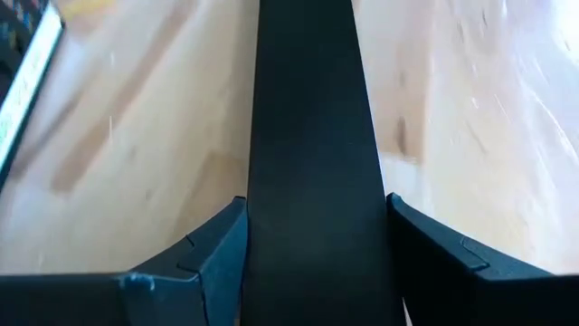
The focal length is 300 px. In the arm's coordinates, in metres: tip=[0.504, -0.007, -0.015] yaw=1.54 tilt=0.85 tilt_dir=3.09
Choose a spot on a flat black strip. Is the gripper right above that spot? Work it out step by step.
Flat black strip: at (308, 136)
Where the gripper would land: (318, 214)
Gap right in the image ≈ -0.005 m
Gap up in the image ≈ 0.023 m
Image right, in the arm's axes = (cos(yaw), sin(yaw)) = (cos(1.54), sin(1.54)) = (0.031, 1.000)
Image up, in the arm's axes = (-sin(yaw), cos(yaw)) = (-1.000, 0.031)
Move = gap right · image right + gap up · image up = -0.005 · (0.031, 1.000) + 0.023 · (-1.000, 0.031) = (-0.023, -0.004) m
Target = tip + move = (0.504, -0.007) + (-0.023, -0.004) = (0.481, -0.011) m
Distance to move = √((-0.023)² + (-0.004)²) = 0.023 m
Lined up (within 0.02 m)? 0.023 ≥ 0.02, so no
